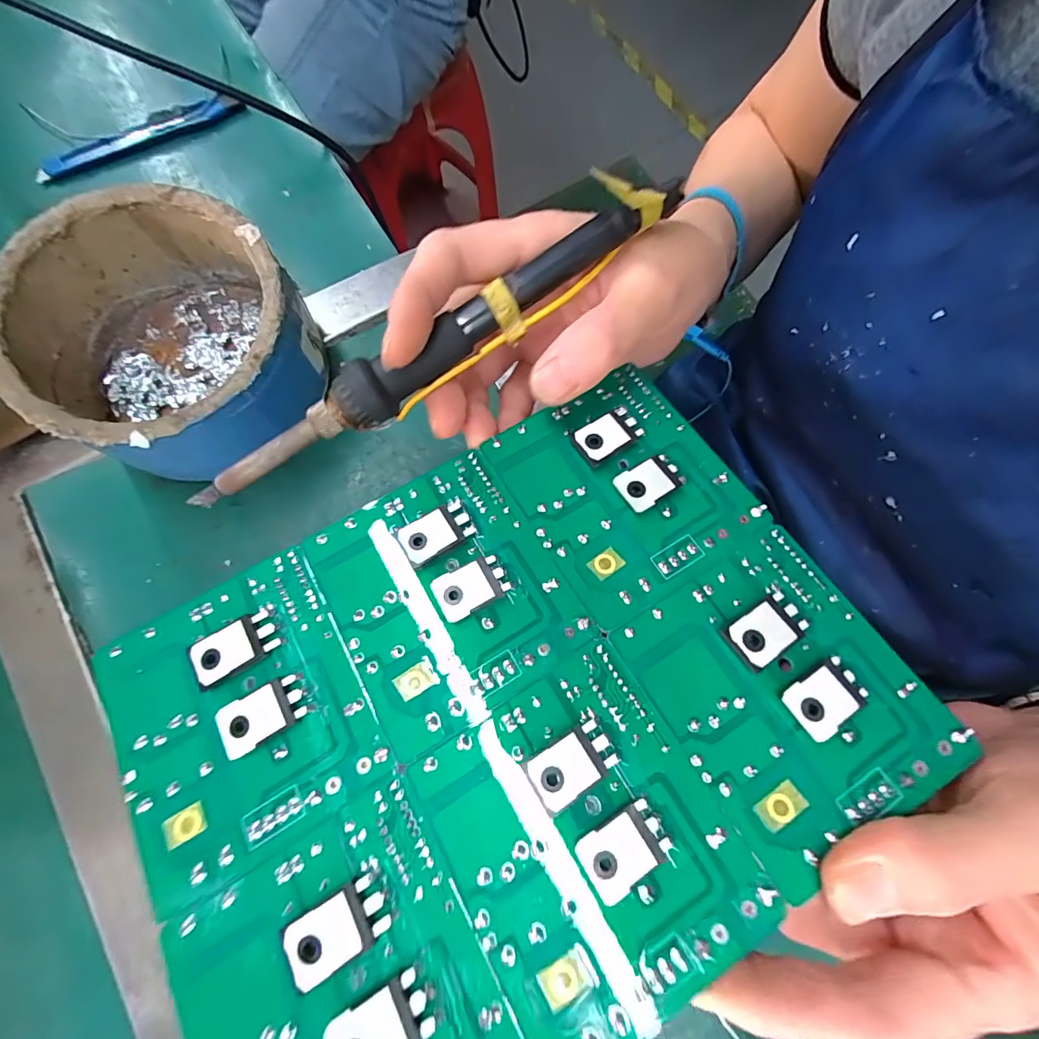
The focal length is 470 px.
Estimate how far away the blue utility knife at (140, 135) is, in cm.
29.5
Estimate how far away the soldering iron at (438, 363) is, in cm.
16.7
